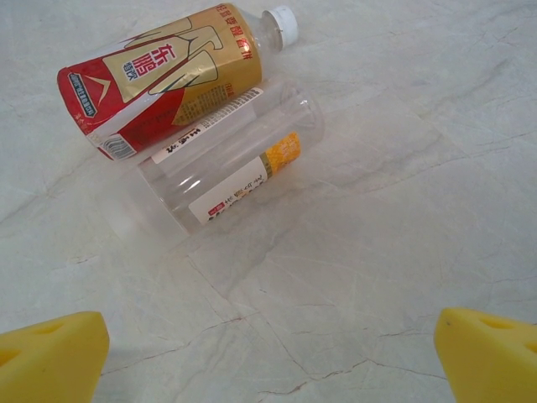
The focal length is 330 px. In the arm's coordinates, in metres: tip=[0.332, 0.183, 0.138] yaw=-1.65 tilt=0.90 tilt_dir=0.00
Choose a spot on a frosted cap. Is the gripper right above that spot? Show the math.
Frosted cap: at (284, 16)
Where the gripper would land: (289, 343)
Gap right in the picture ≈ 0.006 m
Gap up in the picture ≈ 0.234 m
Picture right, in the arm's axes = (cos(yaw), sin(yaw)) = (cos(-1.65), sin(-1.65)) = (-0.079, -0.997)
Picture up, in the arm's axes = (-sin(yaw), cos(yaw)) = (0.997, -0.079)
Move = gap right · picture right + gap up · picture up = 0.006 · (-0.079, -0.997) + 0.234 · (0.997, -0.079) = (0.233, -0.024) m
Goal = tip + move = (0.332, 0.183) + (0.233, -0.024) = (0.565, 0.159) m
Length of the move = √(0.233² + (-0.024)²) = 0.234 m
Lined up (within 0.02 m)? 0.234 ≥ 0.02, so no
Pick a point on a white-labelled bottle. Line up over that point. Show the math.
White-labelled bottle: at (185, 185)
Where the gripper would land: (289, 343)
Gap right in the picture ≈ -0.057 m
Gap up in the picture ≈ 0.088 m
Picture right, in the arm's axes = (cos(yaw), sin(yaw)) = (cos(-1.65), sin(-1.65)) = (-0.079, -0.997)
Picture up, in the arm's axes = (-sin(yaw), cos(yaw)) = (0.997, -0.079)
Move = gap right · picture right + gap up · picture up = -0.057 · (-0.079, -0.997) + 0.088 · (0.997, -0.079) = (0.092, 0.050) m
Goal = tip + move = (0.332, 0.183) + (0.092, 0.050) = (0.424, 0.233) m
Length of the move = √(0.092² + 0.050²) = 0.105 m
Lined up to begin with (within 0.02 m)? 0.105 ≥ 0.02, so no
